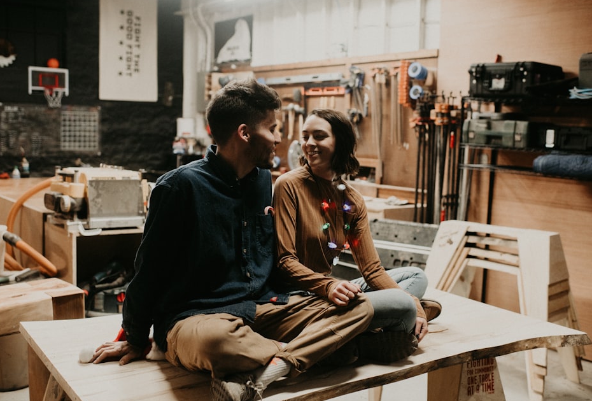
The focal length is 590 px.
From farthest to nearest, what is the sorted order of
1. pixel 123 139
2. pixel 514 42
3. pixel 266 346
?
pixel 123 139 → pixel 514 42 → pixel 266 346

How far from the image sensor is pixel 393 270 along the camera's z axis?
234 cm

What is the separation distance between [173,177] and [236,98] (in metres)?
0.32

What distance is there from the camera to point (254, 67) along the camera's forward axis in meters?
6.79

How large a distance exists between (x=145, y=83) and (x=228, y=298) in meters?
6.47

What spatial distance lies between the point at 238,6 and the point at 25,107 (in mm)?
2844

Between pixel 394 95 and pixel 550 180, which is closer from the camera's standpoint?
pixel 550 180

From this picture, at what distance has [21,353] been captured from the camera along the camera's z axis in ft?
10.3

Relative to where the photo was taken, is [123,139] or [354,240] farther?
[123,139]

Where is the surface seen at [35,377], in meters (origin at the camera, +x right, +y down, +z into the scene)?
(-0.92, 0.63, 2.10)

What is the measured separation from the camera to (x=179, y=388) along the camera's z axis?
1.69 m

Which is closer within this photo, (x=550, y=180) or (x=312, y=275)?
(x=312, y=275)

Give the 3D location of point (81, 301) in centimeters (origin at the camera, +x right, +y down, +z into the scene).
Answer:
(-112, 53, 309)

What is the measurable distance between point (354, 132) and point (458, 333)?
0.85 metres

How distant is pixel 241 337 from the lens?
5.30 ft

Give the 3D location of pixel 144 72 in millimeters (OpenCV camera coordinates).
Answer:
(-1971, -1664, 7731)

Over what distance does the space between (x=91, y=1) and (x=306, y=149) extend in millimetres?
6112

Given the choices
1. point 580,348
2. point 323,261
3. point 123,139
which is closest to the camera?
point 323,261

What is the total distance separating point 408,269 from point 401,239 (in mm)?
1865

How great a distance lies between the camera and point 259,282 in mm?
1895

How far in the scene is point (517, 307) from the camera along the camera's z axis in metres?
4.23

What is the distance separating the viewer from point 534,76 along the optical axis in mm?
3692

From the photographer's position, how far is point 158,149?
7938 millimetres
